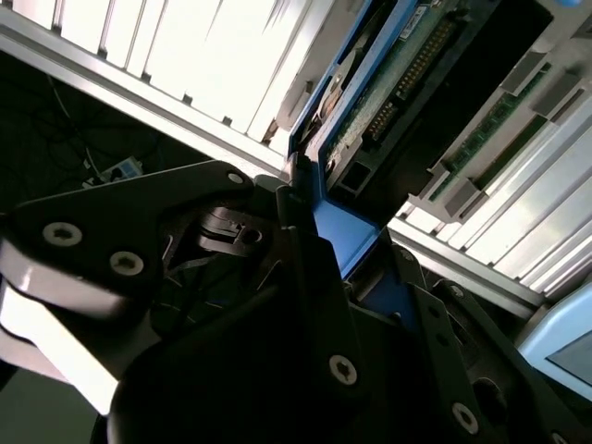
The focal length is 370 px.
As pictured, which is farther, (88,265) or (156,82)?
(156,82)

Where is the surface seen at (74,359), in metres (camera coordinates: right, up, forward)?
(-0.040, -0.026, 0.066)

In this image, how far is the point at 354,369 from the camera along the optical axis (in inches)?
2.67

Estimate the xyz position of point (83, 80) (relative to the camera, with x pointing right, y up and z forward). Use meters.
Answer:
(-0.188, 0.124, 0.322)

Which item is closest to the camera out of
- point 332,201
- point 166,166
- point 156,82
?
point 332,201

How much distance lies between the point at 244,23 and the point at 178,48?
61mm

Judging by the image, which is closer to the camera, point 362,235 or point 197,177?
point 197,177

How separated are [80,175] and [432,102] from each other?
56.49 inches

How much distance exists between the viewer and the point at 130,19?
0.297 metres

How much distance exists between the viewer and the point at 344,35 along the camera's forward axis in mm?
288

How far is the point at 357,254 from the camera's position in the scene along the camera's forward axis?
0.444 feet

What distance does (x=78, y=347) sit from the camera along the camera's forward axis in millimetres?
64

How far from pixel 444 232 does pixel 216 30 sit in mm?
290

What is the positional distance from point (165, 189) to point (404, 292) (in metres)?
0.071

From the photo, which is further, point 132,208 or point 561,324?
point 561,324

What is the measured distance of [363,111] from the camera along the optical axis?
0.134 m

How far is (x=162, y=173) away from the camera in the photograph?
98 mm

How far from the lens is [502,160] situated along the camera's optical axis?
0.326m

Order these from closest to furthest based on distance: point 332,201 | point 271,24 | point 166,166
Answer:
1. point 332,201
2. point 271,24
3. point 166,166

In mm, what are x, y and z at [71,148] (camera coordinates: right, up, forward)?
(-767, 246, 1247)

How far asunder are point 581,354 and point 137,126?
124.6 centimetres

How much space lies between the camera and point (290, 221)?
0.347 ft

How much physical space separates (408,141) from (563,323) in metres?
0.397
